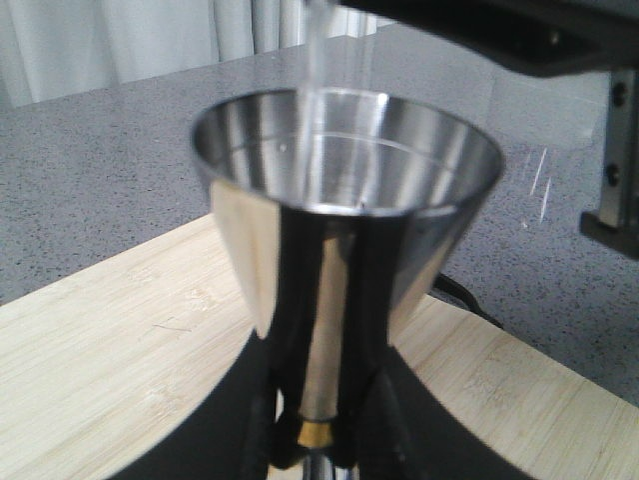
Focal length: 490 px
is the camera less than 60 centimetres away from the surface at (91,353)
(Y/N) Y
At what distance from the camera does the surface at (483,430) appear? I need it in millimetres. The depth is 214 millimetres.
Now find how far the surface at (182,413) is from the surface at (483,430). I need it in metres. Just about 0.130 metres.
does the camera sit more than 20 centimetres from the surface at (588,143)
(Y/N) Y
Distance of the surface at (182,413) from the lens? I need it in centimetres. Its depth is about 21.4 centimetres.
